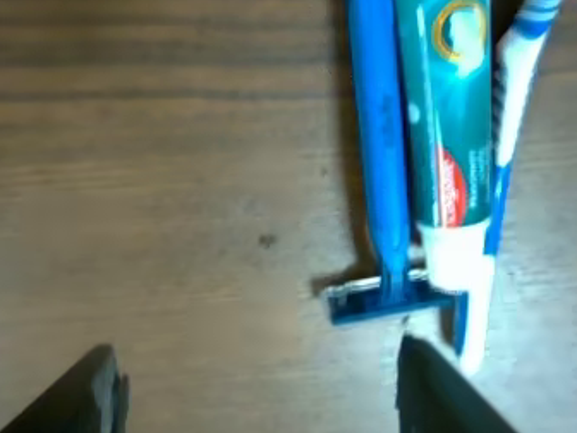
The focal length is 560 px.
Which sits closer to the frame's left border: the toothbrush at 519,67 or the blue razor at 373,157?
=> the blue razor
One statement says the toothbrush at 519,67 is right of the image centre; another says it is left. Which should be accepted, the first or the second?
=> the first
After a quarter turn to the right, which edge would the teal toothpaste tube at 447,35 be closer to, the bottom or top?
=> bottom
